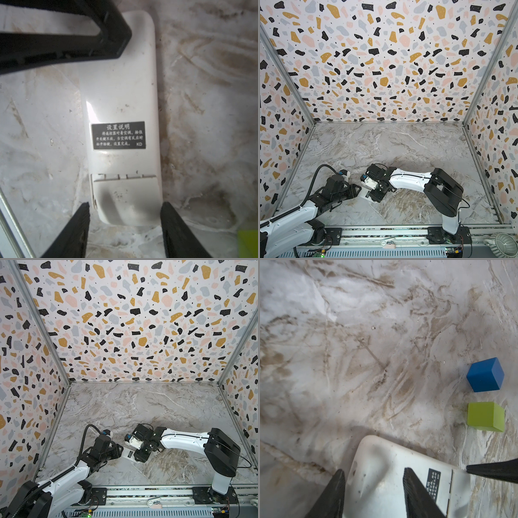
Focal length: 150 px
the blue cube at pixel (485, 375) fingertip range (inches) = 7
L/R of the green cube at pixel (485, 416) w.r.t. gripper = right
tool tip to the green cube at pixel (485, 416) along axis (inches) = 3
